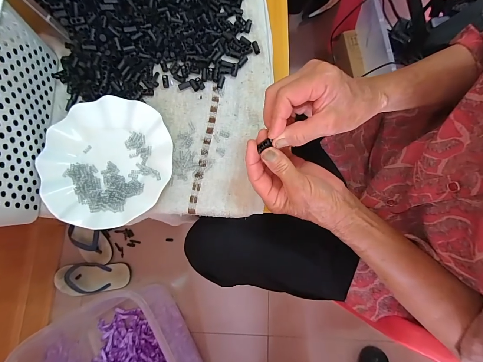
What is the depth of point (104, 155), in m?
0.35
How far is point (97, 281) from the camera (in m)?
0.79
